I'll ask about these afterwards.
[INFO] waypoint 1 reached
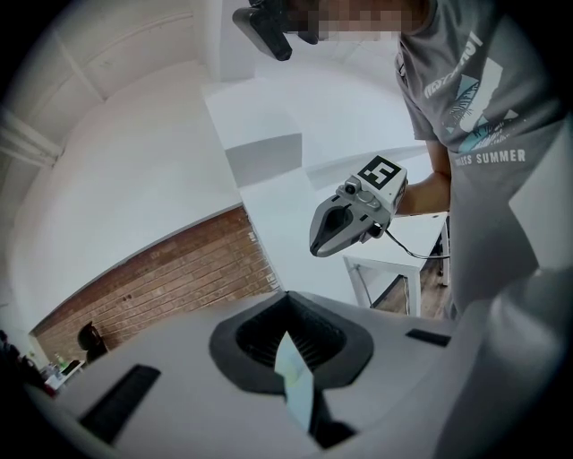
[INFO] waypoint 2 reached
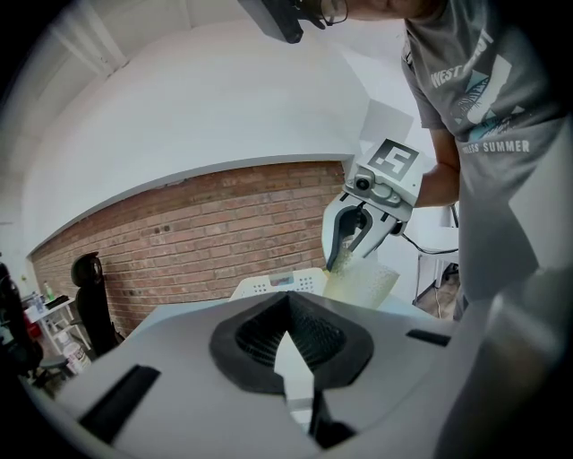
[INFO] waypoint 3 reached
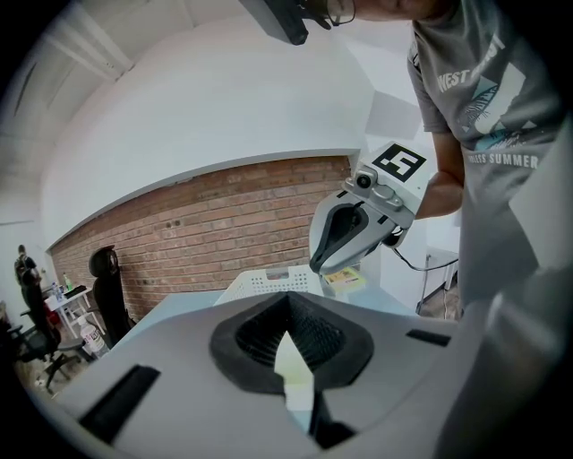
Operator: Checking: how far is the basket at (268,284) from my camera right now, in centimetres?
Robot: 45.0 cm
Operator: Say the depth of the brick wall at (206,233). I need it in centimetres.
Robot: 70.2 cm
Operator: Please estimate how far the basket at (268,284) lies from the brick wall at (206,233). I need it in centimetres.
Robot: 49.4 cm
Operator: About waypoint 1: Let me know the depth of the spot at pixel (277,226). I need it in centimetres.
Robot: 71.9 cm
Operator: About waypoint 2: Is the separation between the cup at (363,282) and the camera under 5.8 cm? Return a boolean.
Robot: false
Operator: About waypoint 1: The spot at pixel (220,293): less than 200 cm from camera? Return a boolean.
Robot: true
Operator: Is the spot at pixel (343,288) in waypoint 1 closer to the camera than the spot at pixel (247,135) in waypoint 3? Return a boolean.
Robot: false
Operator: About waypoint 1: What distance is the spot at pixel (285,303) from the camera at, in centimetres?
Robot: 9.8 cm
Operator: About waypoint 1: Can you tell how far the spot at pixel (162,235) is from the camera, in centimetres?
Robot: 58.1 cm
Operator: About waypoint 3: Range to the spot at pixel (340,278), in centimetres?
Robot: 63.1 cm
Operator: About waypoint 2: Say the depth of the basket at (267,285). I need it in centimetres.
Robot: 41.8 cm
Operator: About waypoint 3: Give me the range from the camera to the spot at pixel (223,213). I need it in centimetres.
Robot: 69.9 cm
